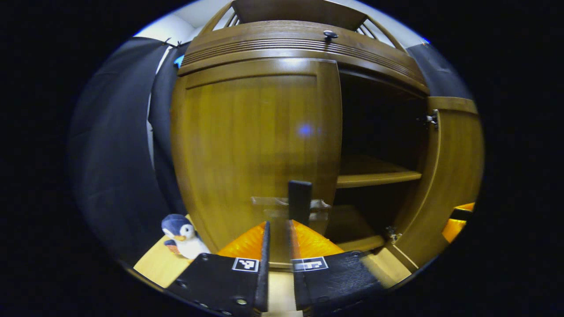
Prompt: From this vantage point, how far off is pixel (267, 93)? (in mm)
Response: ~148 millimeters

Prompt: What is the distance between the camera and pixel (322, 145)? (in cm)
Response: ~16.2 centimeters

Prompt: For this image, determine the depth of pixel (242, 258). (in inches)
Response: ~2.7 inches

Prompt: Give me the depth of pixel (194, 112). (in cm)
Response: ~16.1 centimeters

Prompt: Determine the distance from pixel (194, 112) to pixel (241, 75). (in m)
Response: ~0.086 meters

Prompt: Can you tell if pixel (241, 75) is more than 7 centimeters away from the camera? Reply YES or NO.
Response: YES

